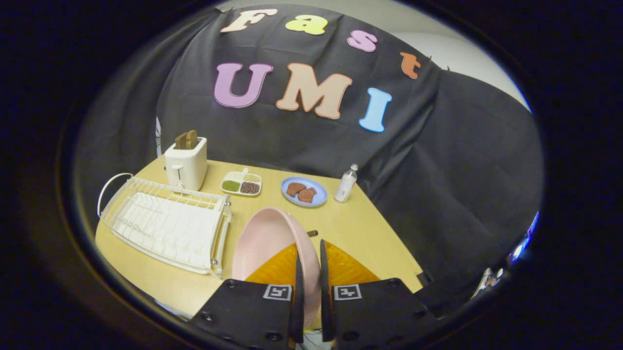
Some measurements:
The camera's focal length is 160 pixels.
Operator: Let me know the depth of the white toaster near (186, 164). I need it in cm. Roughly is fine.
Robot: approx. 39 centimeters
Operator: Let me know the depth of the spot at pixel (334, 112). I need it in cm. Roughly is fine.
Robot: approx. 81 centimeters
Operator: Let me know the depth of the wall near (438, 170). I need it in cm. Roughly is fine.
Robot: approx. 78 centimeters
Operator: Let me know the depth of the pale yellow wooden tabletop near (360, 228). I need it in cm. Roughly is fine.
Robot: approx. 57 centimeters
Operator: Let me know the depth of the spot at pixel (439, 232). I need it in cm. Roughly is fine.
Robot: approx. 68 centimeters
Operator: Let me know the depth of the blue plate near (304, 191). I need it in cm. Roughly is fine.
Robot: approx. 67 centimeters
